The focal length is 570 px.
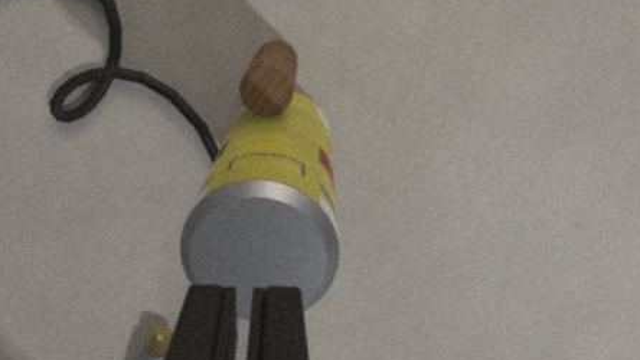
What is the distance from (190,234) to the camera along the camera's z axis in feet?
0.594

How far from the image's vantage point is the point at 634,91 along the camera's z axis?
0.301m

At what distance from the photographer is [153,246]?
0.333 metres

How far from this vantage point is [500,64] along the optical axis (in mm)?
295

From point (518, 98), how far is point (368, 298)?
0.143 meters

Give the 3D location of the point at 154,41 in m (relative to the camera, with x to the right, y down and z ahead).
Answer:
(-0.086, -0.073, 0.288)

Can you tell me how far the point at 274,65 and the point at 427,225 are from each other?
0.485ft

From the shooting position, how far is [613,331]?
357 mm

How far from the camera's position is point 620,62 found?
0.296 metres

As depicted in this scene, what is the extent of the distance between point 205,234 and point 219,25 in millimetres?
144

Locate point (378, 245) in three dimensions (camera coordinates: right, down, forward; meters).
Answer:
(0.033, 0.038, 0.334)

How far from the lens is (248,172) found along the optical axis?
0.184 meters

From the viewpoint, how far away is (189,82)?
29.6cm
